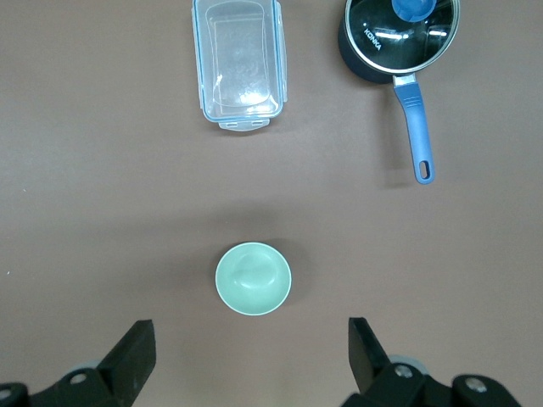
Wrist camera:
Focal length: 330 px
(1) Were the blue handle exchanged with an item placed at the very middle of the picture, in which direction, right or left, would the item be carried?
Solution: right
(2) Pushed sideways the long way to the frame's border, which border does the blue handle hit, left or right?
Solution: left
